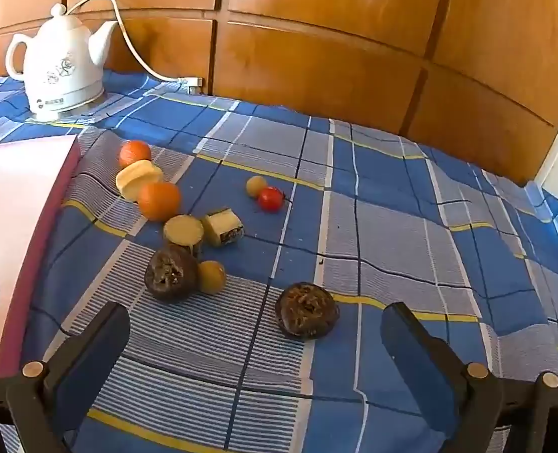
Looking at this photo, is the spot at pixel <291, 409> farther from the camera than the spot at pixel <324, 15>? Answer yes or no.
no
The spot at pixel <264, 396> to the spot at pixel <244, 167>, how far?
~0.273 metres
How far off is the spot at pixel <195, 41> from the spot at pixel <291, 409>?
~0.583 metres
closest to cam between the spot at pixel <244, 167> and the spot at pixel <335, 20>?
the spot at pixel <244, 167>
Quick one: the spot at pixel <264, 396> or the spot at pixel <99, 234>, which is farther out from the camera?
the spot at pixel <99, 234>
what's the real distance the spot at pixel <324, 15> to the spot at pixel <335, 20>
~0.021 metres
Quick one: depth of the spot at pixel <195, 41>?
~0.487 metres
